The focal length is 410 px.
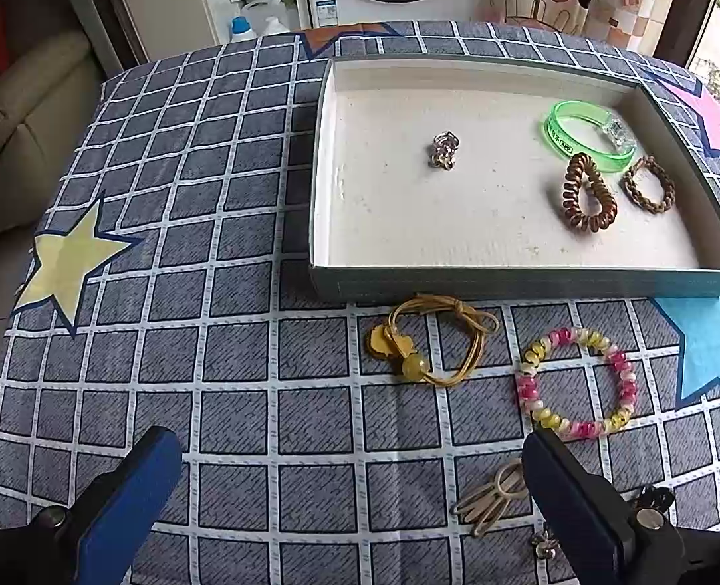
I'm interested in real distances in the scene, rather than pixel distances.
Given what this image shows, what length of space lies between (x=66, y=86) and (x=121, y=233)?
100.3cm

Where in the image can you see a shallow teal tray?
(513,284)

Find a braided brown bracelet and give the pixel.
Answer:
(649,184)

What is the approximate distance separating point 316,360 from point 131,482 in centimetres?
13.8

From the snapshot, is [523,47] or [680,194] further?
[523,47]

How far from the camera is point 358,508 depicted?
17.3cm

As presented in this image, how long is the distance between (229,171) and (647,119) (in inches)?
14.33

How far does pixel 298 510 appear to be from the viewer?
0.174 meters

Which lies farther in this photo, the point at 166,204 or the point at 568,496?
the point at 166,204

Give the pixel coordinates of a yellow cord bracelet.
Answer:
(437, 344)

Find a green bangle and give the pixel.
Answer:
[586, 134]

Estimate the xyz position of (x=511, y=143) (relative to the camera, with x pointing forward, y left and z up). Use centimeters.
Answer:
(27.9, -11.3, 11.2)

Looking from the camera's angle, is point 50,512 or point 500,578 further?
point 500,578

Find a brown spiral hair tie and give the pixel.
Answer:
(586,194)

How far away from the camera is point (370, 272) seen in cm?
19.5

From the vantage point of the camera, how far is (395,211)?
0.252 metres

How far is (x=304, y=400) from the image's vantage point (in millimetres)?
201

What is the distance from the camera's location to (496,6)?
1.128 m

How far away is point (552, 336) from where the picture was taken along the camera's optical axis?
0.202 m

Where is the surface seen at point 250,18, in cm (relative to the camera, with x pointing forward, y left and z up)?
(114.4, 36.4, 94.2)

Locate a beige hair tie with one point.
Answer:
(490,500)

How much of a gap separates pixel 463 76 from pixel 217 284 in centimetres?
25.7

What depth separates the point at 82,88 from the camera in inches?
35.75
